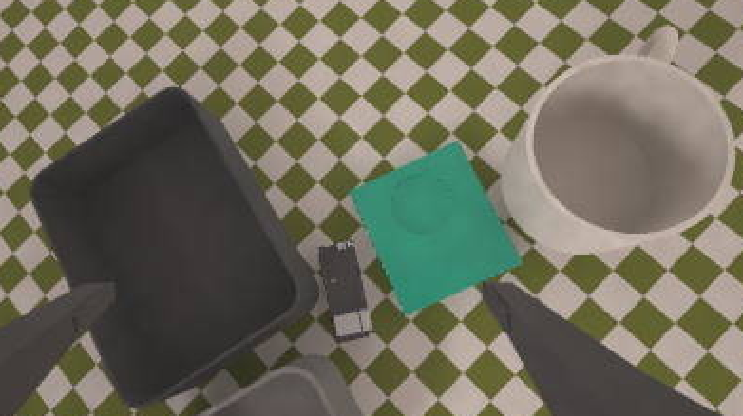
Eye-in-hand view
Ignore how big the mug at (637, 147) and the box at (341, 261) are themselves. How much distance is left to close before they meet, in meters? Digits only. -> 0.098
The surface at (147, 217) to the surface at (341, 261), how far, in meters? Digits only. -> 0.142
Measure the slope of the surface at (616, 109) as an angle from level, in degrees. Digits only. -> 90
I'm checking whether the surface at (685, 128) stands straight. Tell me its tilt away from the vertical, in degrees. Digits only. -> 0
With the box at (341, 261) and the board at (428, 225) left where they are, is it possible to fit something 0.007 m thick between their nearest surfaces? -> Yes
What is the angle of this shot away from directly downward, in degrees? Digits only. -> 11
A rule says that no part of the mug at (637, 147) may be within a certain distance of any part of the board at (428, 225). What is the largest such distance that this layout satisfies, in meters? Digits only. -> 0.009
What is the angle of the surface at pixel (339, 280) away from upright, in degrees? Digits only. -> 90
